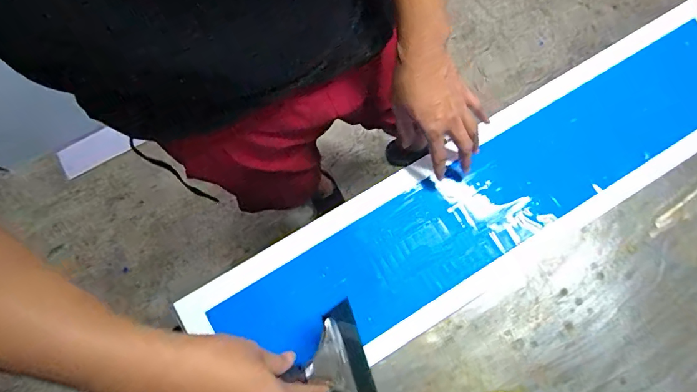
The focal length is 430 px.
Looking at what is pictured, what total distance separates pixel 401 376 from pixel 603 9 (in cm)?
152.6

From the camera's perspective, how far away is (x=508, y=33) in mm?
1462

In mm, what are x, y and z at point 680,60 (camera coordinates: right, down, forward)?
(513, -209, 615)

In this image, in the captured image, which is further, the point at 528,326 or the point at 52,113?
the point at 52,113

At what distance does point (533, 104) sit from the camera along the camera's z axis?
0.901m

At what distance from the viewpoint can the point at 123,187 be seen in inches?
55.68

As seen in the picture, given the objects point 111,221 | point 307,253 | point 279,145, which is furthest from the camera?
point 111,221

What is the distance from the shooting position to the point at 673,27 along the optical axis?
2.170 feet

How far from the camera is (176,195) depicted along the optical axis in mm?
1414

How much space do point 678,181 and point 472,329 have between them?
0.361 meters

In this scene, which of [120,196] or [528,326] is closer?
[528,326]

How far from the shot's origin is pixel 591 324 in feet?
1.802

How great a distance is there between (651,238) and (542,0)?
124.0 cm

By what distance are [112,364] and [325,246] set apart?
0.320 m

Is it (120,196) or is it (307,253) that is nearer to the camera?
(307,253)

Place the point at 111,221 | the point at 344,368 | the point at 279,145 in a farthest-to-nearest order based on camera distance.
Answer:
the point at 111,221 > the point at 279,145 > the point at 344,368

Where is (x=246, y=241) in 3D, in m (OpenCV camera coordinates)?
(-0.313, 0.143, 1.383)

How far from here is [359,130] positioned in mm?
1398

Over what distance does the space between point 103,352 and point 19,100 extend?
1.418 metres

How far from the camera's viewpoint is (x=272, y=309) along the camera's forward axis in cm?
57.0

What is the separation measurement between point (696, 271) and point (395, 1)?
53.8 centimetres

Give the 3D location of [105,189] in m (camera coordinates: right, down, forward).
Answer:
(-0.745, -0.022, 1.409)

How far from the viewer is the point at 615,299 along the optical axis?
551 mm
